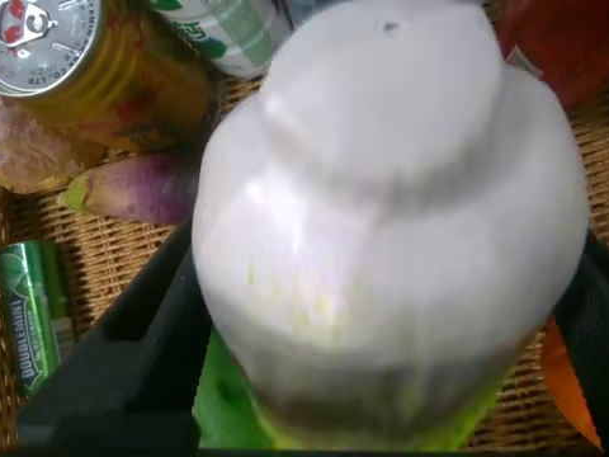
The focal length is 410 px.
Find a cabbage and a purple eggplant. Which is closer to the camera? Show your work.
Cabbage: pixel (383, 217), depth ≈ 6.5 cm
Purple eggplant: pixel (137, 191), depth ≈ 20.6 cm
Comparison: 6.5 < 20.6
Closer: cabbage
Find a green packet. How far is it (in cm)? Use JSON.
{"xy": [33, 311], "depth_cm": 21.9}
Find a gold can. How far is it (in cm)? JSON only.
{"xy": [50, 51], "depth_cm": 15.0}
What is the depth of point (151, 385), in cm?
7.3
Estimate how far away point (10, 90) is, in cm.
15.0
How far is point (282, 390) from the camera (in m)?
0.080
